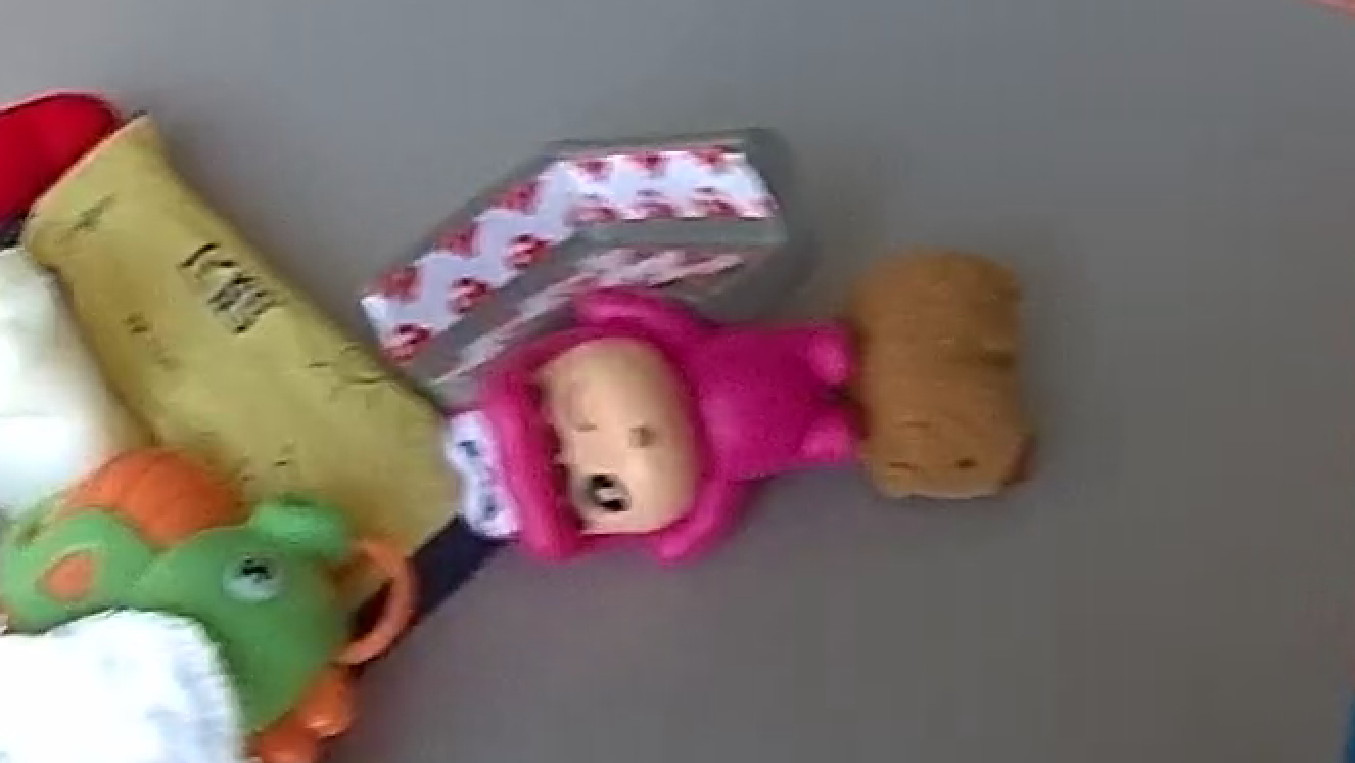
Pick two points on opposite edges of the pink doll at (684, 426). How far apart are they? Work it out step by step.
Real size ≈ 6.1 cm
Edge pixels: (484, 420), (858, 433)
Apparent size = √((858 - 484)² + (433 - 420)²) = 374 px
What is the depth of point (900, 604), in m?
0.21
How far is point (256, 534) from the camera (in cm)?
17.8
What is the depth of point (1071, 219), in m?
0.28
